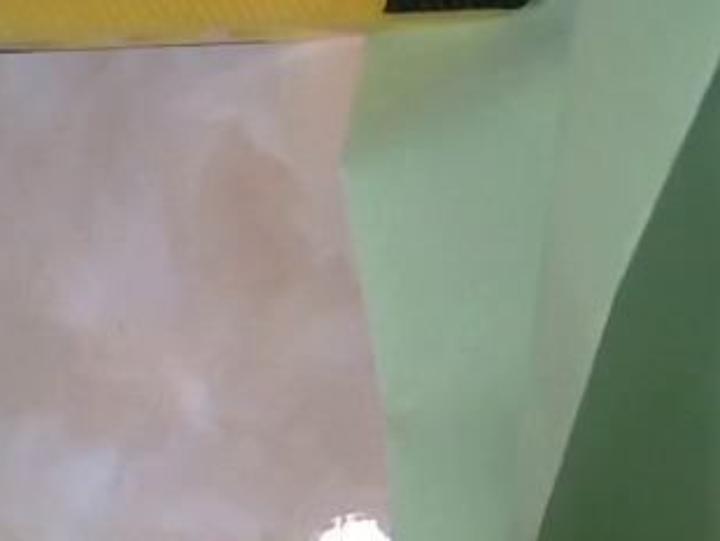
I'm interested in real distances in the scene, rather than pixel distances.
the spot at pixel <89, 430> to the spot at pixel <408, 159> dist: 6.1 centimeters
the spot at pixel <408, 159> depth estimate: 11.0 centimeters
deeper of the spot at pixel <562, 397> and the spot at pixel <124, 59>: the spot at pixel <124, 59>
lens-to-spot at pixel <189, 152> distance: 13.0 centimeters
camera range to the spot at pixel <89, 430>: 13.4 centimeters
depth of the spot at pixel <630, 455>: 9.0 centimeters
Euclidean the spot at pixel <189, 152>–the spot at pixel <124, 59>: 2.0 centimeters
